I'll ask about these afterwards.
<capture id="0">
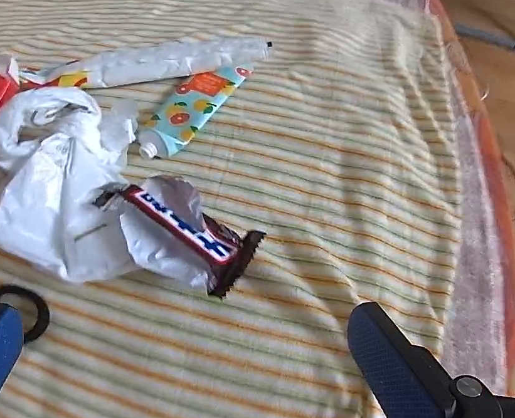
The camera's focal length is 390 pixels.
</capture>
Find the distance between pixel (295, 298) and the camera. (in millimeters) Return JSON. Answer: {"value_mm": 192}
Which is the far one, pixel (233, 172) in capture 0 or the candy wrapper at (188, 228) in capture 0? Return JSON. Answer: {"value": "pixel (233, 172) in capture 0"}
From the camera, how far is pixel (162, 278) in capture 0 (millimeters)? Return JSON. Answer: {"value_mm": 197}
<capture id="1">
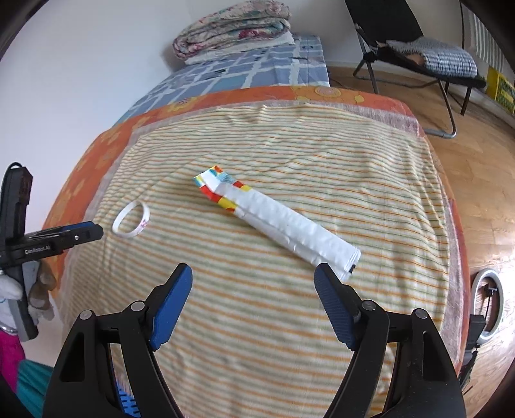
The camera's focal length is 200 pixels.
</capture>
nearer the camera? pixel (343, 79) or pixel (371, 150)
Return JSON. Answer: {"value": "pixel (371, 150)"}
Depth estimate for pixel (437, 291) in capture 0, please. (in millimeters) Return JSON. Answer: {"value_mm": 201}
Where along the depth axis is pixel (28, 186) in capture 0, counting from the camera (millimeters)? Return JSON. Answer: {"value_mm": 173}
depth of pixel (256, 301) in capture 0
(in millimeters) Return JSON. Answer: {"value_mm": 193}
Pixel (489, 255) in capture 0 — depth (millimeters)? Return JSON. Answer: {"value_mm": 217}
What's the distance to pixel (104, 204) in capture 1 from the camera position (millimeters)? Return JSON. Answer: {"value_mm": 306}
